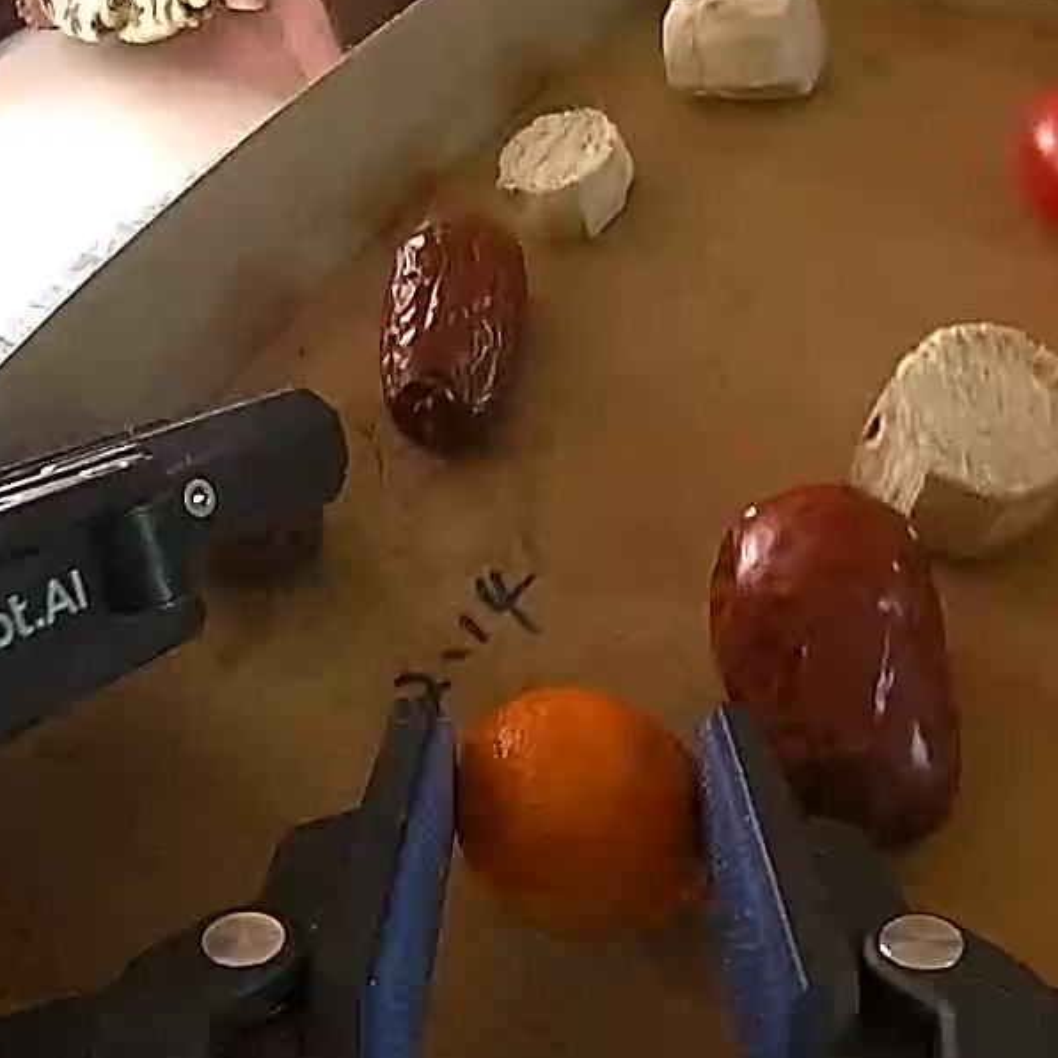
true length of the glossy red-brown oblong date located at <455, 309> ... 1.7 inches
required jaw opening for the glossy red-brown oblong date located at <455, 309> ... 0.9 inches
